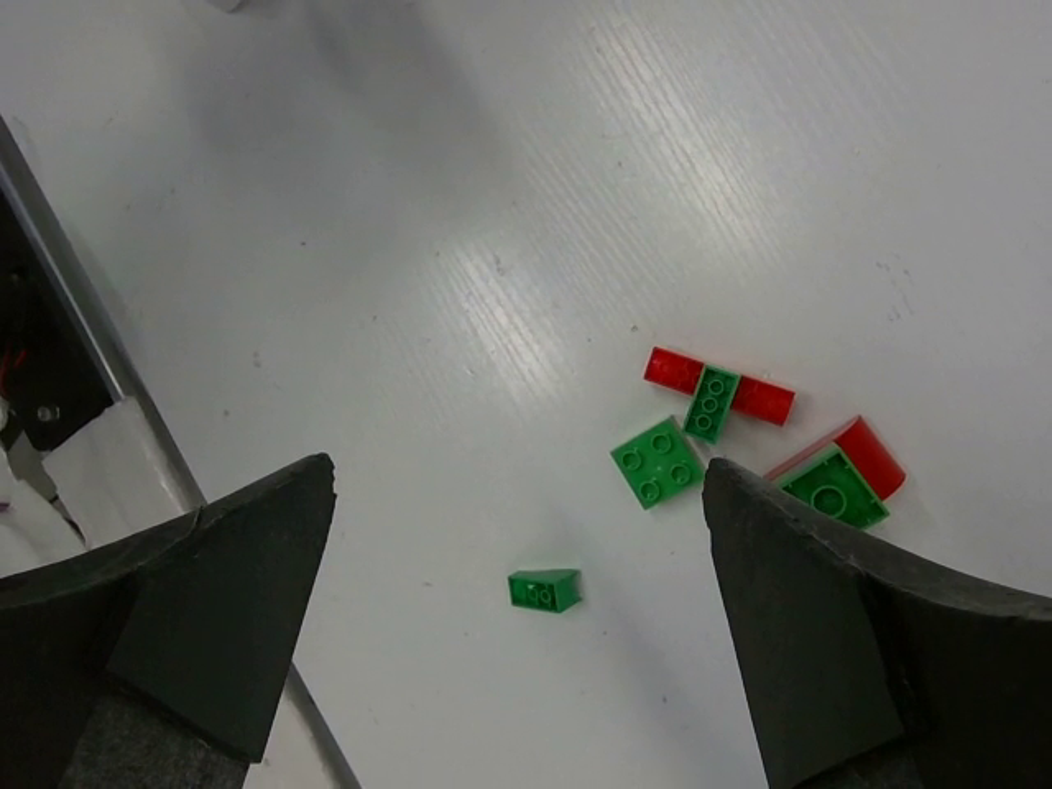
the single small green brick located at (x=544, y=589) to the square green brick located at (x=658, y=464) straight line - 3 inches
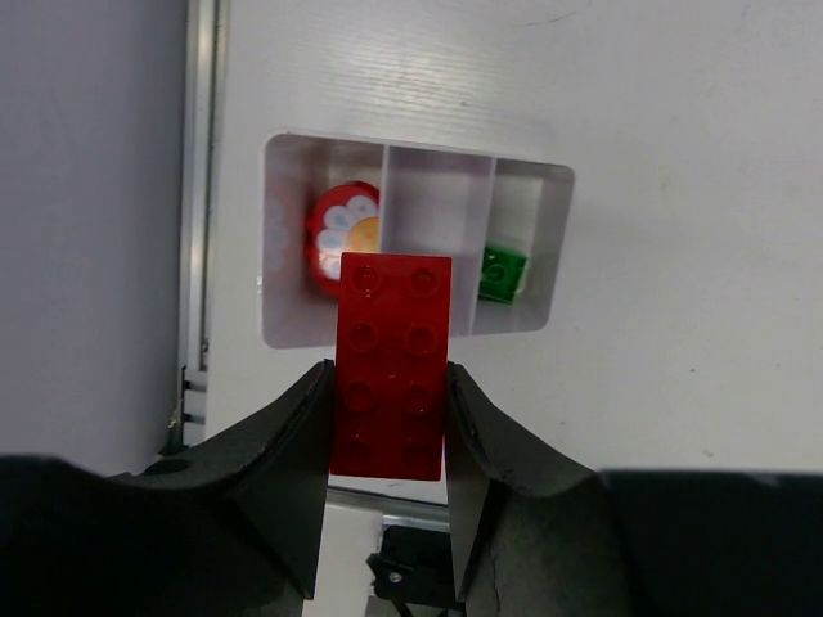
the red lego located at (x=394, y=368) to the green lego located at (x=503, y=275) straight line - 8 inches
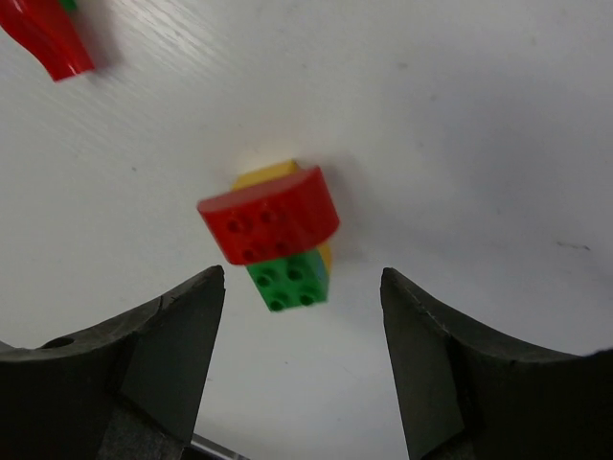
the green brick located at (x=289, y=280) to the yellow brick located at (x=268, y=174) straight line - 2 inches
